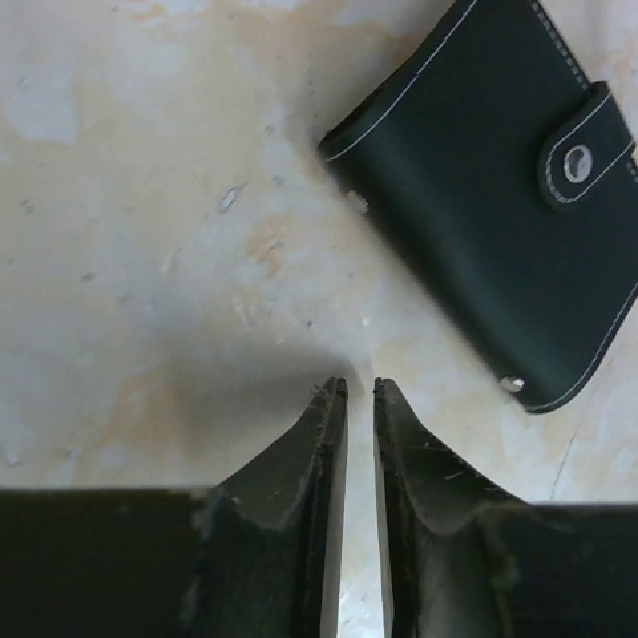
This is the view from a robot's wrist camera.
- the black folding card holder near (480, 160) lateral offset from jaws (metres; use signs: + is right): +0.03
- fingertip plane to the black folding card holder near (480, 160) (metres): 0.04
